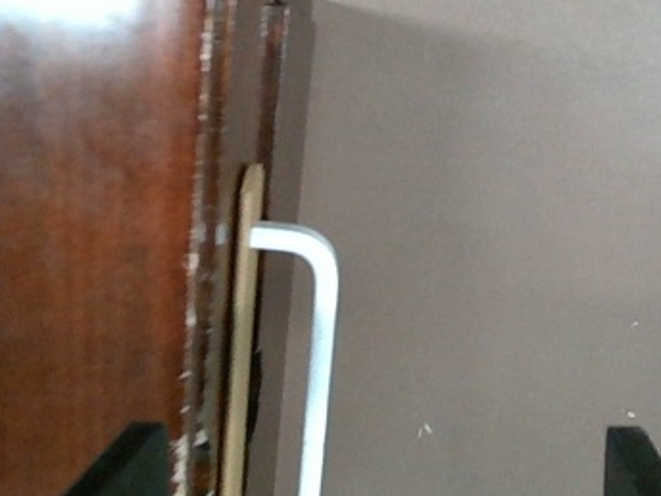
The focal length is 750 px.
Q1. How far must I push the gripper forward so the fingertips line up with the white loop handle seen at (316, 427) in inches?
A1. 4.0

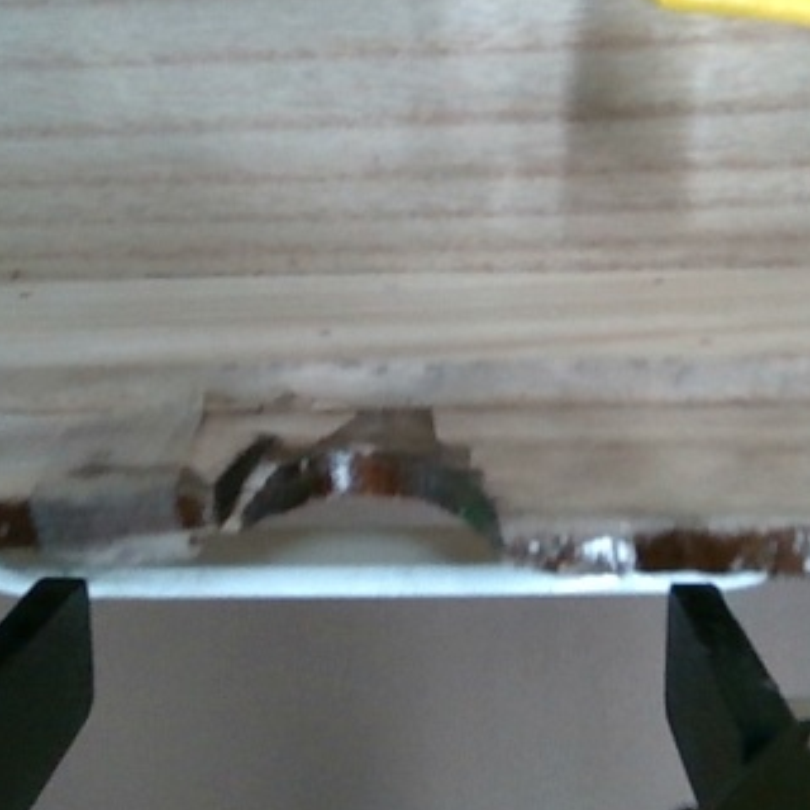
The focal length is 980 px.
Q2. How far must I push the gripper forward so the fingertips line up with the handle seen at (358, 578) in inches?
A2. 0.6

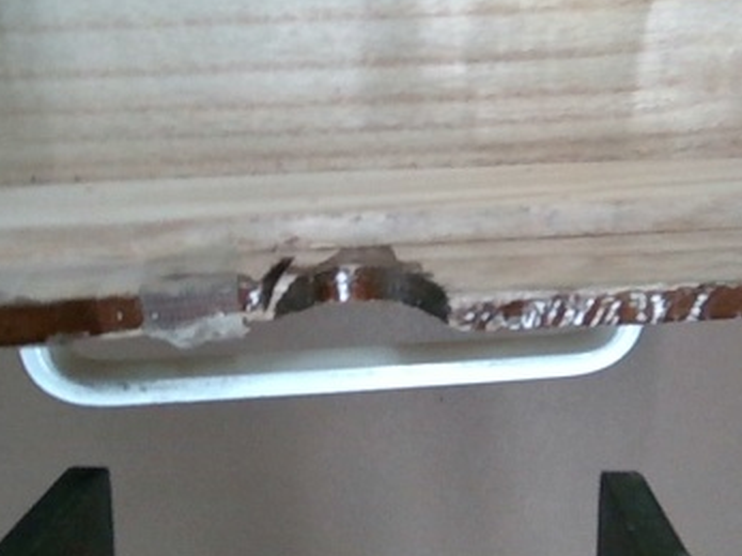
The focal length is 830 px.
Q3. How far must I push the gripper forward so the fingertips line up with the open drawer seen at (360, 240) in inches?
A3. 1.7

